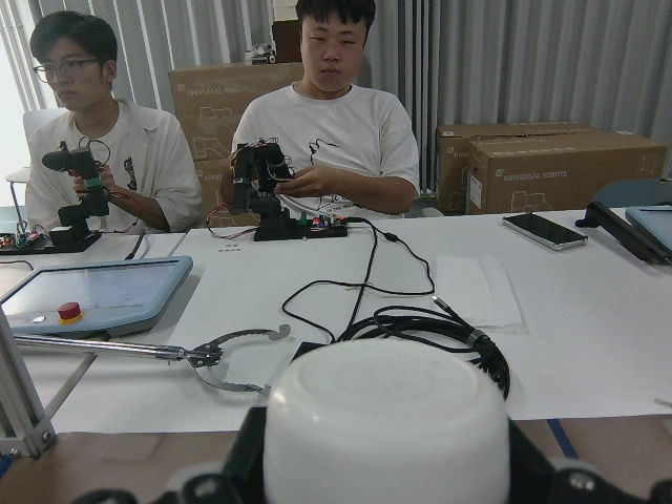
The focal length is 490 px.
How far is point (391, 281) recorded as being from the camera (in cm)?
83.9

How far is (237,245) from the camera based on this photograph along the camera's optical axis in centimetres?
101.4

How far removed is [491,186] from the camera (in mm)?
2542

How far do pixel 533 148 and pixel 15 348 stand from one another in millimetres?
2624

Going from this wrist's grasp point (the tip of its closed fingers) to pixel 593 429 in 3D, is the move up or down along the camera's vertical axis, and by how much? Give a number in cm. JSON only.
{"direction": "down", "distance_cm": 9.7}

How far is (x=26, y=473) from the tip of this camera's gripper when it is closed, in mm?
392

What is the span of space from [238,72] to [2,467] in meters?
2.502

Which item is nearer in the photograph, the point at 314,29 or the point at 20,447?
the point at 20,447

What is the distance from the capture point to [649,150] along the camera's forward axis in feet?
8.248

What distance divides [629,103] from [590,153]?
991 millimetres

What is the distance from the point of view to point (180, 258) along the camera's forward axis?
882 millimetres

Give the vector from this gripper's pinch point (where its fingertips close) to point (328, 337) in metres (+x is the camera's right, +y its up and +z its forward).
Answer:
(-0.026, -0.065, 0.541)

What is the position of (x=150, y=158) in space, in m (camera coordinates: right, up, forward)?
(-0.517, 0.260, 1.348)

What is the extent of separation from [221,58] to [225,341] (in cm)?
273.0

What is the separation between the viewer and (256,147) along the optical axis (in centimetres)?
104.1

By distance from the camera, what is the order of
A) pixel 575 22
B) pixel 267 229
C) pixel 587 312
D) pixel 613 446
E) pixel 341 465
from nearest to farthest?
pixel 341 465 → pixel 613 446 → pixel 587 312 → pixel 267 229 → pixel 575 22

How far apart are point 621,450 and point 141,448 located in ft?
1.344

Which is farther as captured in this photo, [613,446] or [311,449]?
[613,446]

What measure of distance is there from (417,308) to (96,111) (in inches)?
41.26

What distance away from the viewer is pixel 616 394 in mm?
566

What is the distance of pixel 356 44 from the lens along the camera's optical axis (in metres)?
1.280

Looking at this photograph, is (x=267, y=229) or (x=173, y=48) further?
(x=173, y=48)

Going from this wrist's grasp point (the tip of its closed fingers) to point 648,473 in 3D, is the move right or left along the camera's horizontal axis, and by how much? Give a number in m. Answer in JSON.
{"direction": "right", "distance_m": 0.232}

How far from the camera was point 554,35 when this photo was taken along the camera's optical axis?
3024mm

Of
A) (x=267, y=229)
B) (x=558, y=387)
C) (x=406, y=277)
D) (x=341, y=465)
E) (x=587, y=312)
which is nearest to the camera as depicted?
(x=341, y=465)

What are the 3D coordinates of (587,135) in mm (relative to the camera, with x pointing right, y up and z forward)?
(1419, 661, 2777)

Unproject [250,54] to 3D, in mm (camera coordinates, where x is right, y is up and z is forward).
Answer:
(-483, 1089, 2685)
